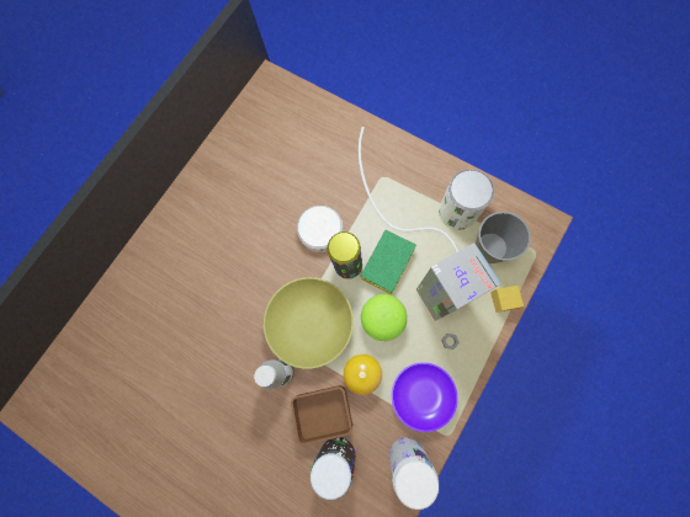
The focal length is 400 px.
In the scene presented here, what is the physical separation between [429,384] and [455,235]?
27.6 cm

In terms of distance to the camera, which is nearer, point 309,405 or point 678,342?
point 309,405

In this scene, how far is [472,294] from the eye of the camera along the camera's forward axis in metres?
0.528

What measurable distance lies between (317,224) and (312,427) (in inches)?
14.05

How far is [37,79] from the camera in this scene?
6.100 feet

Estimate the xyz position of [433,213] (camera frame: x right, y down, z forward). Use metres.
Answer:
(0.170, -0.086, 0.762)

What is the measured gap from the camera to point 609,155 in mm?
1588

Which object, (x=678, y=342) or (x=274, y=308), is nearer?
(x=274, y=308)

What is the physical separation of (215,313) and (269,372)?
0.678 ft

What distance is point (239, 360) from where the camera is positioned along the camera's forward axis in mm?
722

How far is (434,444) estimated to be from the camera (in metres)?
0.667

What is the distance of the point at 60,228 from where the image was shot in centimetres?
64.0

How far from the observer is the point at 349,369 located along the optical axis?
65.2 cm

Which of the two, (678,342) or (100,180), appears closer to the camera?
(100,180)

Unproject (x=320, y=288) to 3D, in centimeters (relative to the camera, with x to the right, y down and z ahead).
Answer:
(-4.3, 5.5, 71.8)

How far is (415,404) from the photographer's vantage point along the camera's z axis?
680 mm

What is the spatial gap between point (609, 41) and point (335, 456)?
2.045m

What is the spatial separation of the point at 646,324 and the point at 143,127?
168.6 cm

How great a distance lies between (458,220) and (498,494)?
111.7 centimetres

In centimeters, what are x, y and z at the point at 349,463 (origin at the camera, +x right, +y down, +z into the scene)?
(0.7, 29.5, 57.1)

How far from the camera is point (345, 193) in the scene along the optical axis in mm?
784
